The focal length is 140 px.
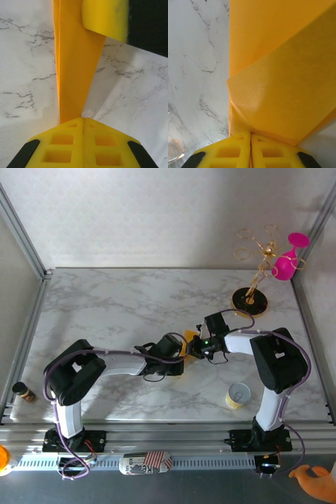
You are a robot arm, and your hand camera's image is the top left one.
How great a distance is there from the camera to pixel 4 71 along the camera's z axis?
0.224ft

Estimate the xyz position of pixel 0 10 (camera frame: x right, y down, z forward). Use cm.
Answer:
(-4.0, -3.5, 6.4)

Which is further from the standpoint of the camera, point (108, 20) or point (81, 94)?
point (81, 94)

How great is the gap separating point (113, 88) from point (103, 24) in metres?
0.053

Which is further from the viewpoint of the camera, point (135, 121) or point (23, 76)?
point (135, 121)

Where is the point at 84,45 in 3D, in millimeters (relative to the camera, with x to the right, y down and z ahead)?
(0, -23, 81)

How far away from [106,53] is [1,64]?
0.064 m

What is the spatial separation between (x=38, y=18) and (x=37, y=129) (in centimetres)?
6.2

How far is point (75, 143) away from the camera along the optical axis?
61mm

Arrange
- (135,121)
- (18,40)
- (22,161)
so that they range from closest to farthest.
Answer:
(22,161) → (18,40) → (135,121)

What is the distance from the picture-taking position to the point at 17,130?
75mm

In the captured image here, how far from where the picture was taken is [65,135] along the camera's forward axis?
0.070 meters

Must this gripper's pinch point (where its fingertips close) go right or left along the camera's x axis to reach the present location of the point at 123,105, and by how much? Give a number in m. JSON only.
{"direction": "right", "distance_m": 0.032}

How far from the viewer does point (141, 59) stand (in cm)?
11.0

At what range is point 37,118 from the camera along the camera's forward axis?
0.261 ft

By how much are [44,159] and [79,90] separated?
44 mm

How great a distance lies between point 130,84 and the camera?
109 millimetres

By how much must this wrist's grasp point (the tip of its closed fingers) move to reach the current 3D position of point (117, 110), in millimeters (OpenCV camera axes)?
(26, -9, 12)

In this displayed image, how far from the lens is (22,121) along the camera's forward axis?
7.6 centimetres

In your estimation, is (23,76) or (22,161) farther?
(23,76)

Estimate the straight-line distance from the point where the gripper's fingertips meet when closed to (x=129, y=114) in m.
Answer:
0.042

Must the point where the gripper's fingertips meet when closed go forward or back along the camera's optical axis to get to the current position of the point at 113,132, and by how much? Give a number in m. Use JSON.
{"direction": "back", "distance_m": 0.024}

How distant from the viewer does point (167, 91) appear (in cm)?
13.3

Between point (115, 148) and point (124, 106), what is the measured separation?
5.6 centimetres

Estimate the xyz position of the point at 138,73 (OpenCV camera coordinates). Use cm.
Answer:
(4.4, -0.8, 11.1)

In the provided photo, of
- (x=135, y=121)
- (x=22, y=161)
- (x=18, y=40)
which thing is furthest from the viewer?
(x=135, y=121)

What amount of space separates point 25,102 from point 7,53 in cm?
2.7
